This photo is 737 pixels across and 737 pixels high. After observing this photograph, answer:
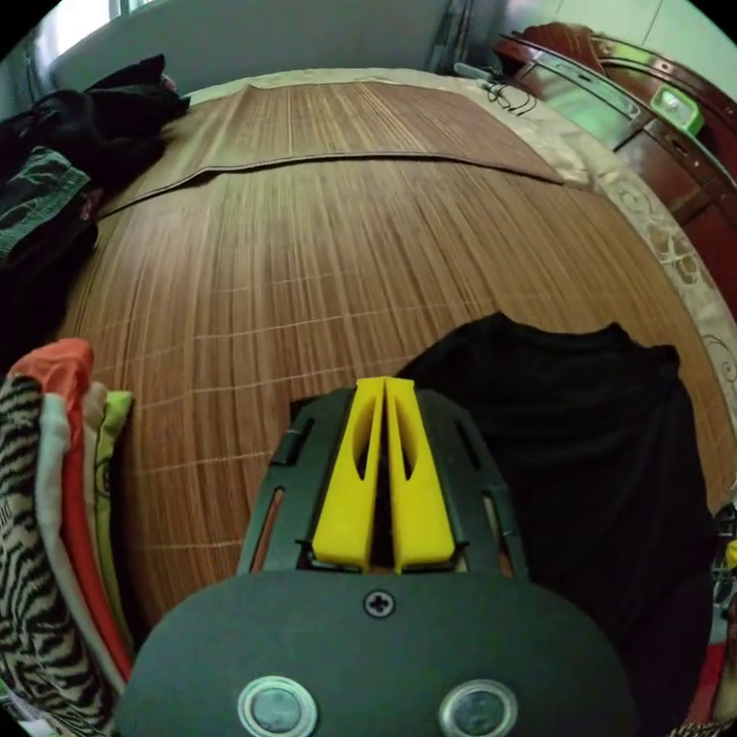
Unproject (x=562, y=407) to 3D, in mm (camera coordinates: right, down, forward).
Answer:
(220, 41, 268)

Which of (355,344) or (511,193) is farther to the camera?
(511,193)

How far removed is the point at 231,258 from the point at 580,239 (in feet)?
2.002

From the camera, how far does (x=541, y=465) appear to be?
0.789ft

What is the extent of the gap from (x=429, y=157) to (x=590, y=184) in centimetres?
54.9

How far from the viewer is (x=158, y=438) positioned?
0.745 ft

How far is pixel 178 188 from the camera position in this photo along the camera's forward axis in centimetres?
37.7

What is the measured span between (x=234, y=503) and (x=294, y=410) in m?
0.101

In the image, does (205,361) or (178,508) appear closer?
(178,508)

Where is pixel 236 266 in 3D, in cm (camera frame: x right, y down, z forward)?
(-16.3, -12.7, 31.3)

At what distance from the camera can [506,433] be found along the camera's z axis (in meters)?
0.253

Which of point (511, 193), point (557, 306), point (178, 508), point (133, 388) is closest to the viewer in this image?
point (178, 508)

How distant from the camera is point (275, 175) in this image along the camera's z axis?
0.394 m

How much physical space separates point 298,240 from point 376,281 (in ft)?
0.390

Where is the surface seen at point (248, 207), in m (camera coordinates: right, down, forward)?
(-0.179, -0.240, 0.357)

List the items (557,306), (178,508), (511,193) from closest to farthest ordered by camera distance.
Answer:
(178,508) < (557,306) < (511,193)

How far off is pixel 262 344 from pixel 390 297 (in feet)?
0.493

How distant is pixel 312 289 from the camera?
30.9 cm

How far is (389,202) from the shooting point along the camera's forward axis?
384 mm

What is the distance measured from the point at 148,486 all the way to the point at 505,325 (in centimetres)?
42.2

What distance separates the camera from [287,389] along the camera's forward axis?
0.261m

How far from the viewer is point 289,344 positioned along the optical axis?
0.279 meters
